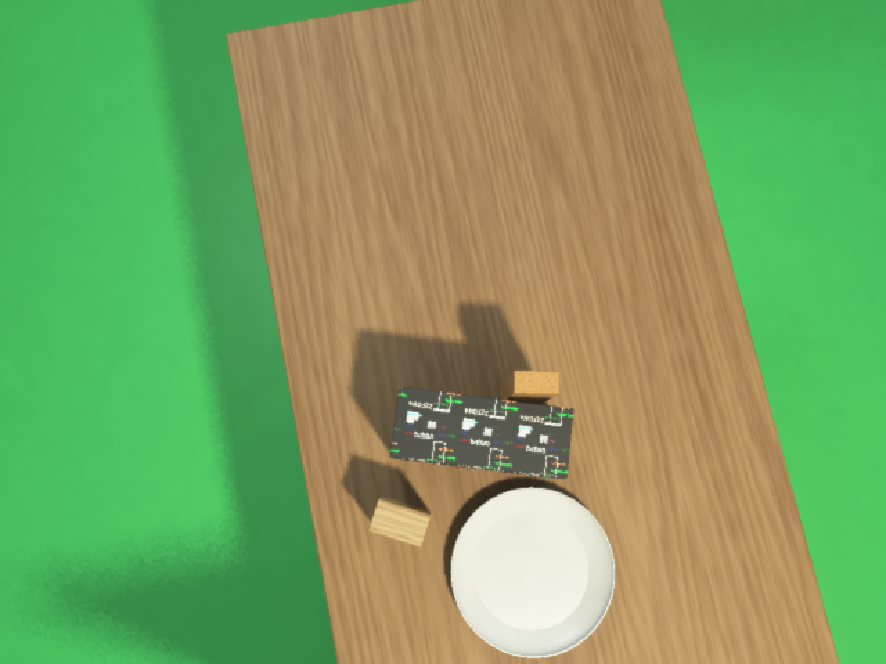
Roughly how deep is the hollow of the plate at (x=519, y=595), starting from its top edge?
2.1 centimetres

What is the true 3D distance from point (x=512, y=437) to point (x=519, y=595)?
24.3 centimetres

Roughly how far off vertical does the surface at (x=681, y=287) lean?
90 degrees

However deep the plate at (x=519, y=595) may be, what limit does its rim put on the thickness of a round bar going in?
20.6 centimetres

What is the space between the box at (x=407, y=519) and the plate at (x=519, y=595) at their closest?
4.3 centimetres

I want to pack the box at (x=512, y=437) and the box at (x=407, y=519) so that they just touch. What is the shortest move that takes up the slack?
5.0 centimetres

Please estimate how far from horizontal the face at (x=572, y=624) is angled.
28 degrees

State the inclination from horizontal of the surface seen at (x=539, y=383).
0 degrees

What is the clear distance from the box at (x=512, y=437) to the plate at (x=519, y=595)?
1.4 centimetres

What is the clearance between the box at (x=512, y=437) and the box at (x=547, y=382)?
0.7 centimetres

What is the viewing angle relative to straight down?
10 degrees

